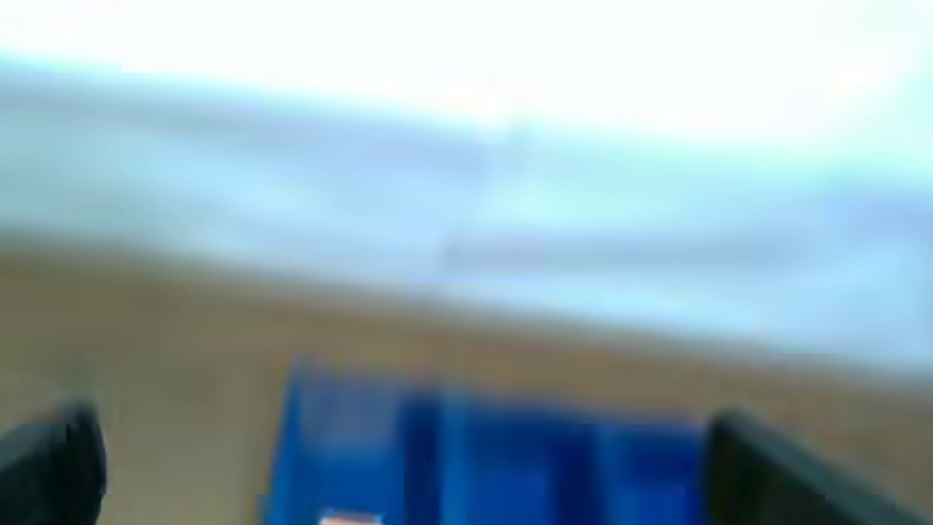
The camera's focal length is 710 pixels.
Along where the gripper points, the separation between its tips and the tray near (492, 495) is 27.0 cm.
The TCP must translate sideways to align with the tray near (492, 495), by 6.2 cm to the right.
In image space, the end effector points at the tray near (492, 495) after moving down.
